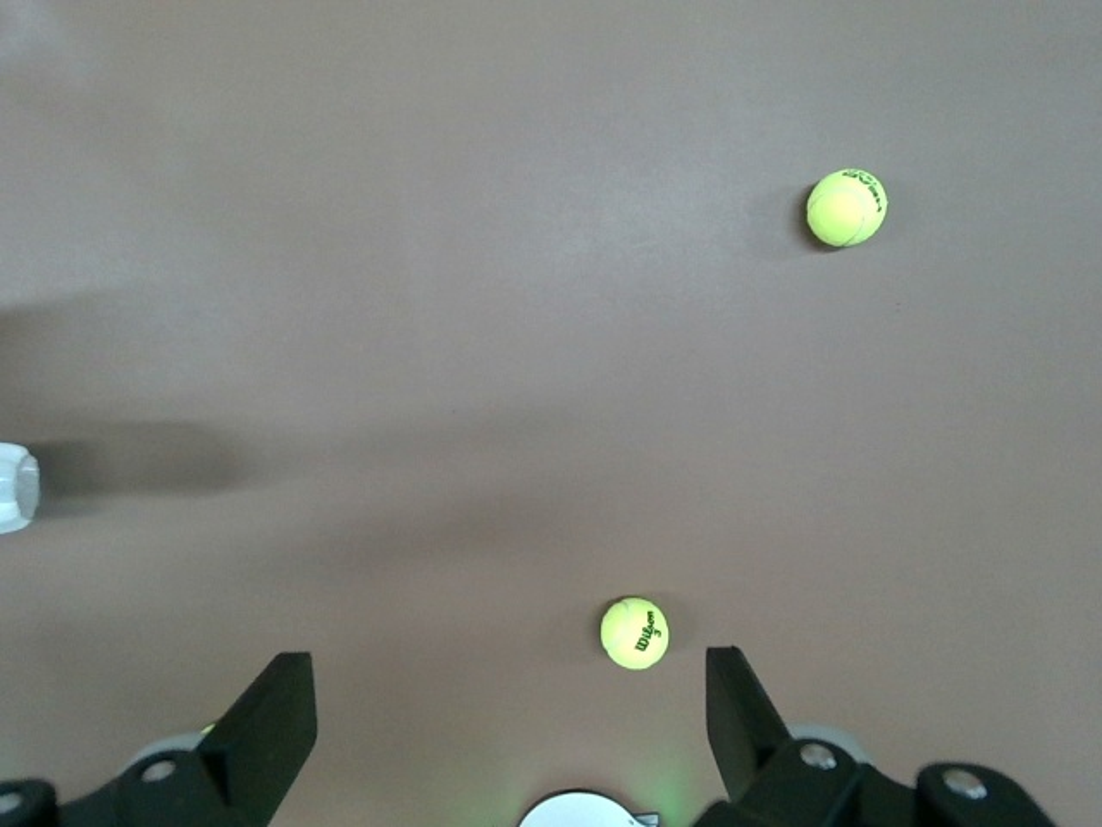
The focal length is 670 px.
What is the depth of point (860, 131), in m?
0.62
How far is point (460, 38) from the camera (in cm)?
61.2
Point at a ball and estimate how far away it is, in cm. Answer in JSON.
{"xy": [848, 202], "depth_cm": 57.8}
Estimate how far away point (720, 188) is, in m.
0.63
